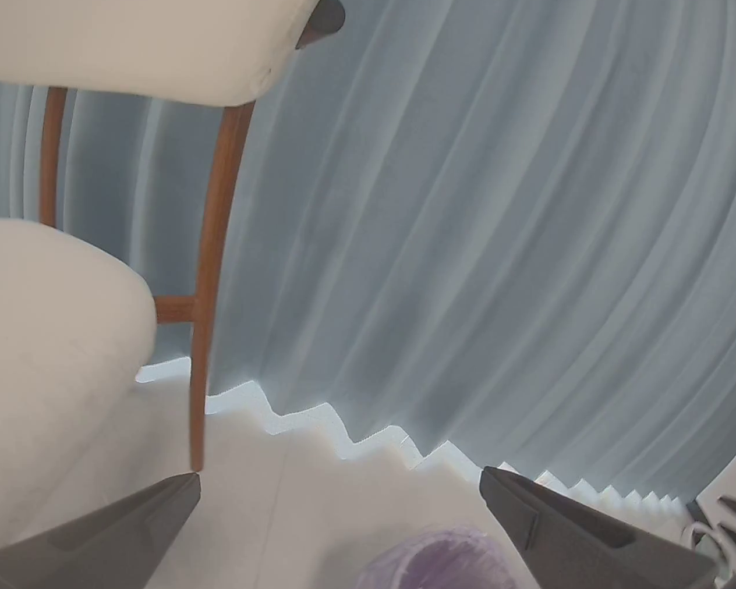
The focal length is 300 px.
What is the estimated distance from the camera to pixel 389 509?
588 mm

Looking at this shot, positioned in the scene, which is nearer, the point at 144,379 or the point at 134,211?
the point at 134,211

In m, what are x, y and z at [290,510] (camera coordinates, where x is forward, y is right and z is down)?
(0.493, -0.145, 0.424)

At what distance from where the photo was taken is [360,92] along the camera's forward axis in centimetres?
47.3

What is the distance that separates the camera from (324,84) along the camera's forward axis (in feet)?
1.48

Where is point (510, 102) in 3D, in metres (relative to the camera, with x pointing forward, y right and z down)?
(0.463, 0.253, -0.337)

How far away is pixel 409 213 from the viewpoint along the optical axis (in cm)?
57.2

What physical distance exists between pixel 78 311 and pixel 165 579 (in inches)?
17.96

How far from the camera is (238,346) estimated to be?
619 mm

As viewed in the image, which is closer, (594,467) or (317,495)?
(317,495)

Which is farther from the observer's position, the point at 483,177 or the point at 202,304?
the point at 483,177

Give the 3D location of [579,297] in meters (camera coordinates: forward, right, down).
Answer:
(0.626, 0.486, -0.002)

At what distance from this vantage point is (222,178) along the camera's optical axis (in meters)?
0.27

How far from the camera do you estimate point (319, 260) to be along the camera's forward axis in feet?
1.82

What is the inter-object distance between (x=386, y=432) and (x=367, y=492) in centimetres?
21.6

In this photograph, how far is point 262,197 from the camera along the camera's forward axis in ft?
1.61

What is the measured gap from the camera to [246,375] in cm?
68.8

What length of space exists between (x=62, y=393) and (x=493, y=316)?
70.5 centimetres

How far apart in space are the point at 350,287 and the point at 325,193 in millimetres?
181

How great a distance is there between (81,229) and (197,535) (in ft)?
2.10

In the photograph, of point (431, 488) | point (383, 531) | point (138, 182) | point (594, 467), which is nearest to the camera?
point (138, 182)

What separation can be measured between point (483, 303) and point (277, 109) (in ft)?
1.82

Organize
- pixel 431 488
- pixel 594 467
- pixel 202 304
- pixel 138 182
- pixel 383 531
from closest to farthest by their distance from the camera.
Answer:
1. pixel 202 304
2. pixel 138 182
3. pixel 383 531
4. pixel 431 488
5. pixel 594 467
